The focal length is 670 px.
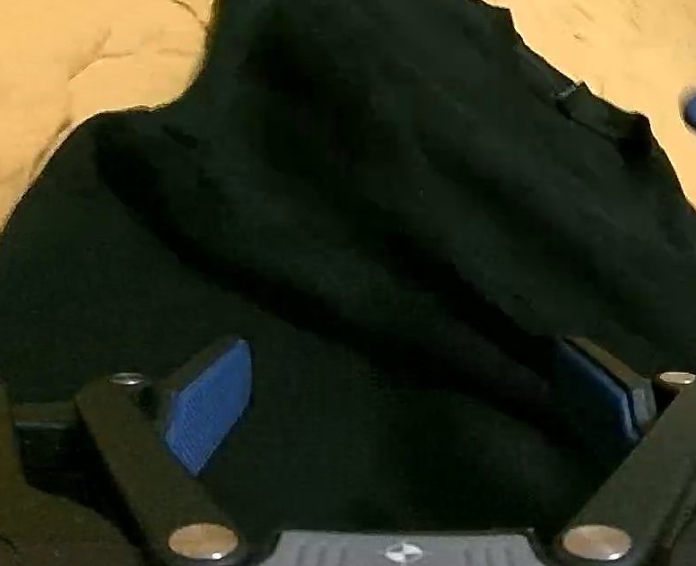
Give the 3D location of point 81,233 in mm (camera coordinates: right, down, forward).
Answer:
(-79, -13, 186)

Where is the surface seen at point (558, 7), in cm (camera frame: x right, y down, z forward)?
(21.3, -27.6, 60.8)

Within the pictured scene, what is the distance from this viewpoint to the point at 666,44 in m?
0.862

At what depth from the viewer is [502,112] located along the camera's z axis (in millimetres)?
379

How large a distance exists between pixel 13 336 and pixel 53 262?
2.7 centimetres

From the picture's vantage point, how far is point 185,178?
19.6 centimetres

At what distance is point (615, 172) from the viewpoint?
0.444 m

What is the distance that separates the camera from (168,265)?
0.199 metres

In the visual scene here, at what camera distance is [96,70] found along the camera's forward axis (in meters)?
0.226

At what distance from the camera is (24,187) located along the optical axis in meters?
0.182

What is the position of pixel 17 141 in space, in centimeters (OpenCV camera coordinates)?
(-10.3, -4.0, 18.4)

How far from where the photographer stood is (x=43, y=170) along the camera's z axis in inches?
7.33

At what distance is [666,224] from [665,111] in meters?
0.252

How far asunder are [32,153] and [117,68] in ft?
0.207

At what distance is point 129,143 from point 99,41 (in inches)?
2.82

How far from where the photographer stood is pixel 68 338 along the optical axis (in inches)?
6.65
